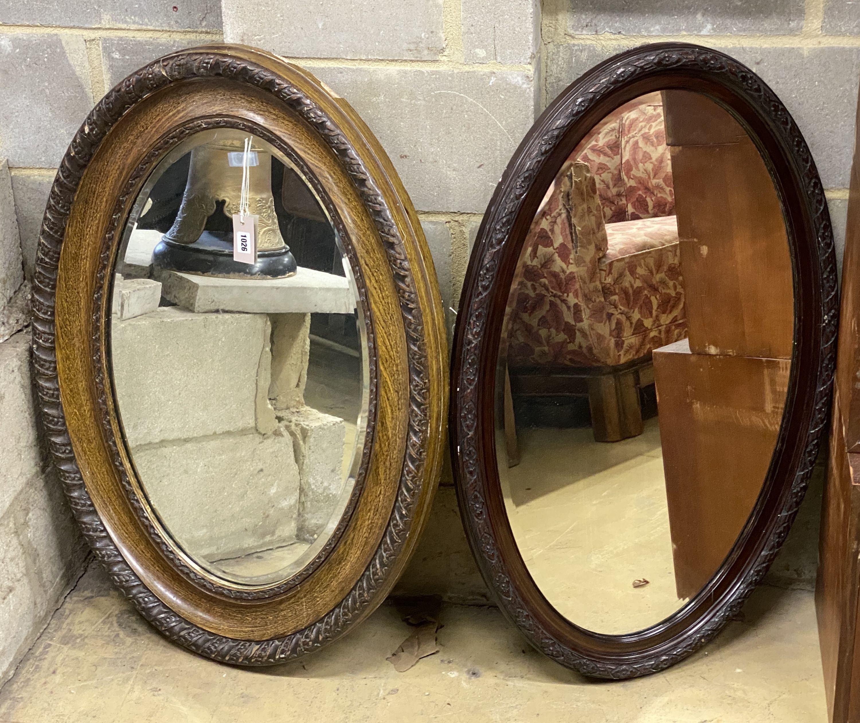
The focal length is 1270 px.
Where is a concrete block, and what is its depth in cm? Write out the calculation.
Pixel: (441, 126)
Edge pixels: (314, 73), (512, 152)
Apparent size = √((512 − 314)² + (152 − 73)²) = 213 px
Actual size ≈ 30.0 cm
Depth = focal length × actual size ÷ apparent size = 1270 × 30.0 ÷ 213 = 178.9 cm
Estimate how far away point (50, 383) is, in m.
1.900
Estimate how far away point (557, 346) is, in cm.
172.5
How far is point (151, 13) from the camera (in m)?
1.908
